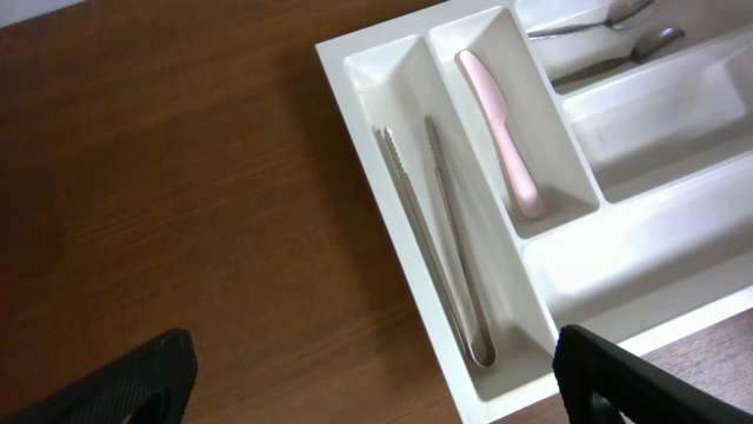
> Compute the distance between the fingertips and the pink knife.
a. 86cm
b. 54cm
c. 21cm
d. 34cm
d
> How far ahead of your fingertips is the thin metal utensil @ [479, 357], counting only the way the gripper faces?
a. 18cm
b. 10cm
c. 5cm
a
> How big a vertical shift, in the gripper's frame, aims the gripper at the thin metal utensil @ [479, 357]?
a. 19cm up
b. 19cm down
b
